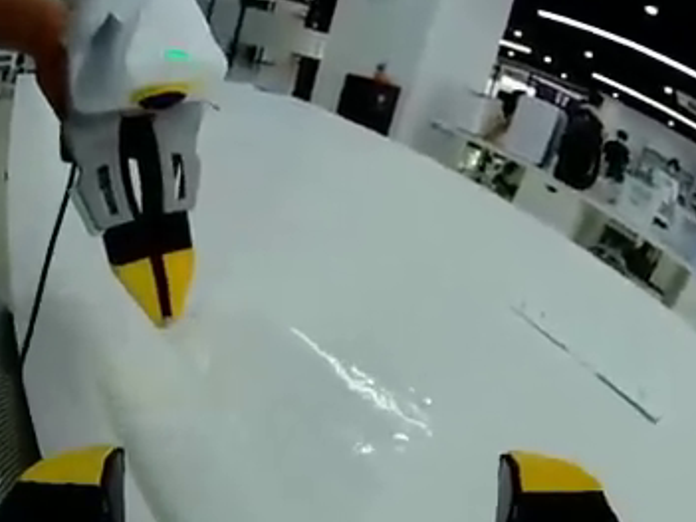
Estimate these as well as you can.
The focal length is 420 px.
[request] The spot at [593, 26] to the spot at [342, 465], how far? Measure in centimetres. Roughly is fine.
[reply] ~526 centimetres
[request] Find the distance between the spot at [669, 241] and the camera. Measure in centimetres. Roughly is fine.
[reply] ~202 centimetres
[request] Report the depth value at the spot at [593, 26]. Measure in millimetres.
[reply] ~3665 millimetres
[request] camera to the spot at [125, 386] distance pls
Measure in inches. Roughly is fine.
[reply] ~11 inches
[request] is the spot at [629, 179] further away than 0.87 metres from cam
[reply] yes
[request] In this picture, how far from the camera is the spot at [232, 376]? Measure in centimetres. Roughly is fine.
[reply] ~32 centimetres
